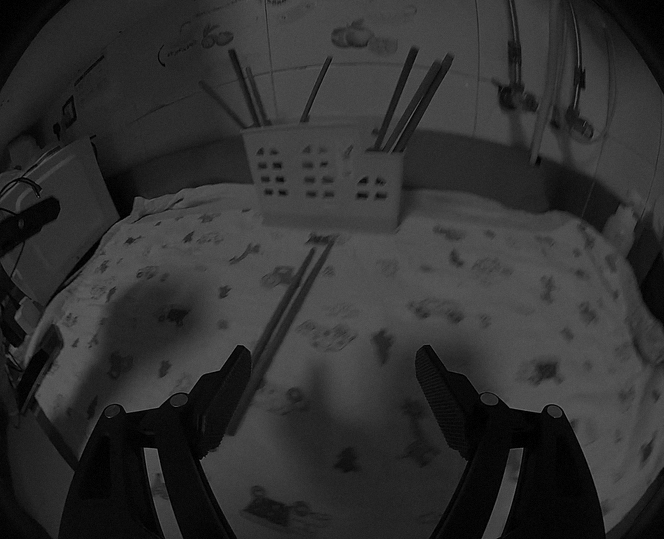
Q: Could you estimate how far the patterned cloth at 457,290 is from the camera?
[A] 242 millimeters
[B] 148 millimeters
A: A
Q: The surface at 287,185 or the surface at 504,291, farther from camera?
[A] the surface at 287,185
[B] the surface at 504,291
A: A
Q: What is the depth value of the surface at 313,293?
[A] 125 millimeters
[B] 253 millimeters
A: B
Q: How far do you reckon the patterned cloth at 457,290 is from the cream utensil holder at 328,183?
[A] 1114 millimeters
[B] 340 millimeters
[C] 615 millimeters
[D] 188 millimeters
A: D
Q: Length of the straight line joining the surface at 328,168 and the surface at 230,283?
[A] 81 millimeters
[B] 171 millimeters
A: B
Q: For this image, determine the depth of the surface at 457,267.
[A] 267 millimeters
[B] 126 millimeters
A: A
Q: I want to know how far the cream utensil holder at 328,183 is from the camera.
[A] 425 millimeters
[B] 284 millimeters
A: B
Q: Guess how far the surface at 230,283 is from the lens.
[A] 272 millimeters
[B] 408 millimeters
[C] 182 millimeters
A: A
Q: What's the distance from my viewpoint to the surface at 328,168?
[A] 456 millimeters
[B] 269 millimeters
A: B
